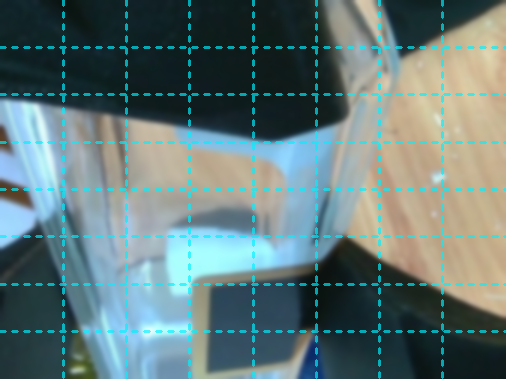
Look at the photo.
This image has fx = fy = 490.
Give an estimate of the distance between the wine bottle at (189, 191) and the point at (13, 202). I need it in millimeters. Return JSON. {"value_mm": 498}
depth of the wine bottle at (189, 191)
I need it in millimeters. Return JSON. {"value_mm": 82}
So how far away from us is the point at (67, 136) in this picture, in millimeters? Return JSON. {"value_mm": 72}
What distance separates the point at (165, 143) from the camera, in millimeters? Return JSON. {"value_mm": 74}
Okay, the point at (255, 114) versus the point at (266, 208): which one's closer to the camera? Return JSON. {"value": "point at (255, 114)"}
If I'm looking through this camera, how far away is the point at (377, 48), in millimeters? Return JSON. {"value_mm": 75}
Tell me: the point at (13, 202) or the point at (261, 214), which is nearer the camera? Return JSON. {"value": "point at (261, 214)"}
